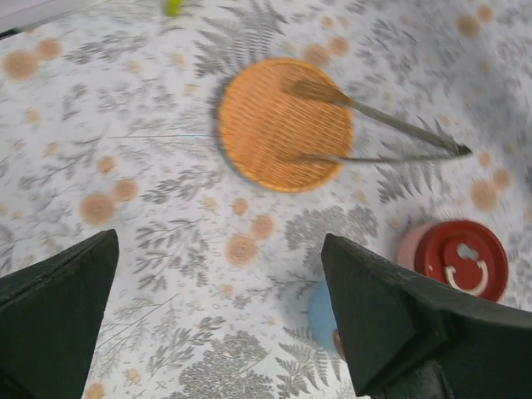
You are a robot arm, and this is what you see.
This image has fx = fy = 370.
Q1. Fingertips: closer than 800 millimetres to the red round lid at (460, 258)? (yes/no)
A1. yes

